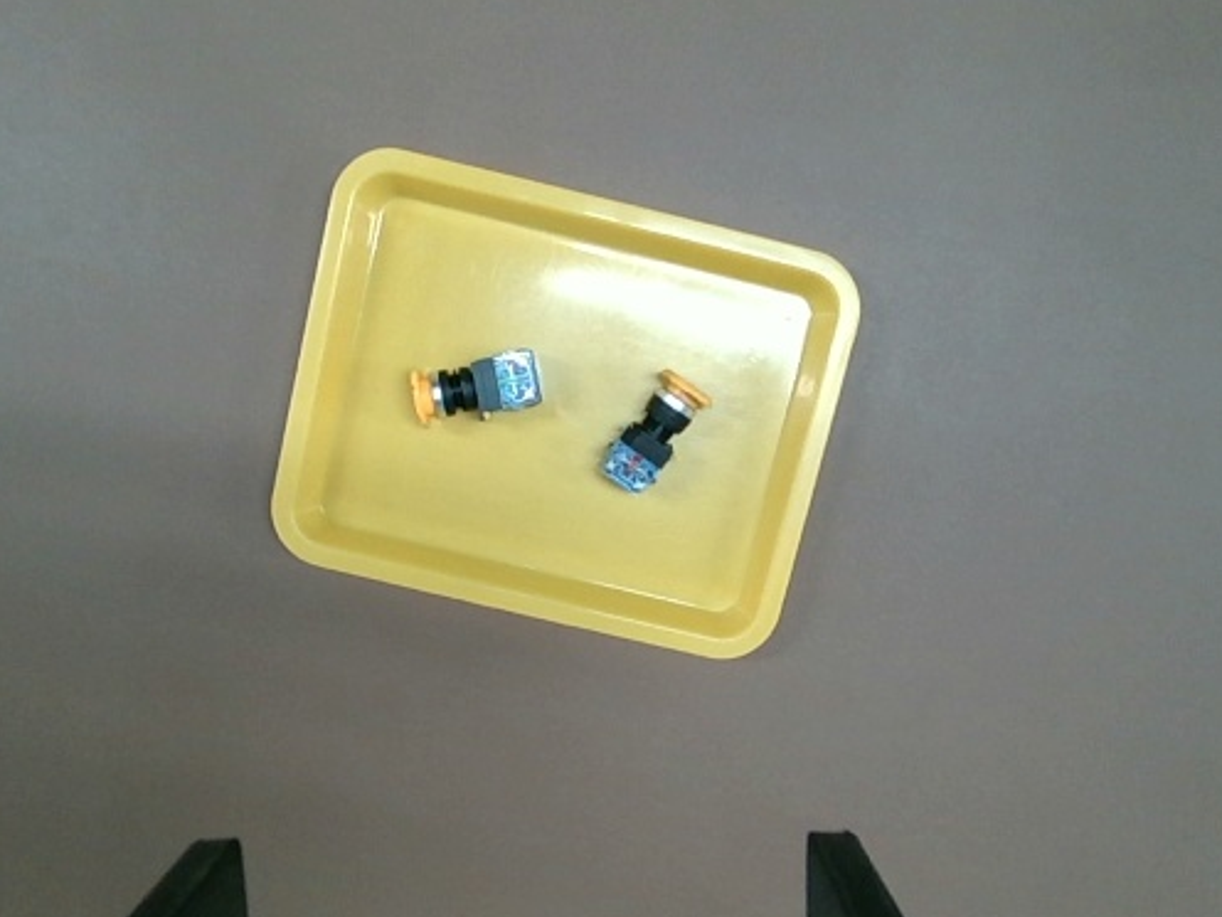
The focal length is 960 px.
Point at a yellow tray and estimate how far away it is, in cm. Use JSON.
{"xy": [454, 264], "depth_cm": 61.1}
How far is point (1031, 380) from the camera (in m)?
0.61
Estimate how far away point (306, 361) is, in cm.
59.2
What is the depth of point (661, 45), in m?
0.59
